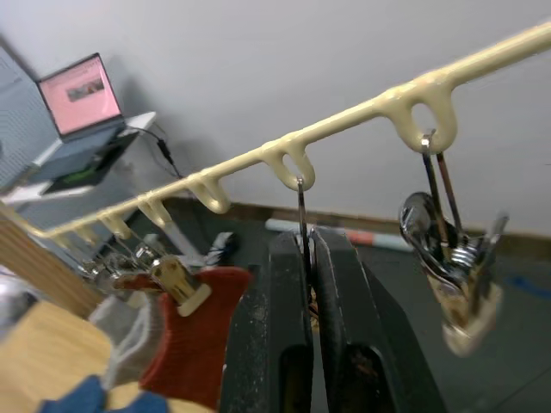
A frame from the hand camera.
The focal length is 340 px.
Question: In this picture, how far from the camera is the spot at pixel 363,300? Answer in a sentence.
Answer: The spot at pixel 363,300 sits 2.6in from the camera.

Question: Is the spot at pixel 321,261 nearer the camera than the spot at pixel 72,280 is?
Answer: yes

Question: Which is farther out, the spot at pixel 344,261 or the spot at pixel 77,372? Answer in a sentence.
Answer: Out of the spot at pixel 344,261 and the spot at pixel 77,372, the one further from the camera is the spot at pixel 77,372.

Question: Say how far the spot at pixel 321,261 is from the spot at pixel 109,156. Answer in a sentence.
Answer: A straight line from the spot at pixel 321,261 to the spot at pixel 109,156 would be 40.8in long.

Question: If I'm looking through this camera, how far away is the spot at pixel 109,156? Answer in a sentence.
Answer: The distance from the camera to the spot at pixel 109,156 is 38.5in.

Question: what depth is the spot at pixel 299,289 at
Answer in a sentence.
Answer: The camera is separated from the spot at pixel 299,289 by 2.8in.

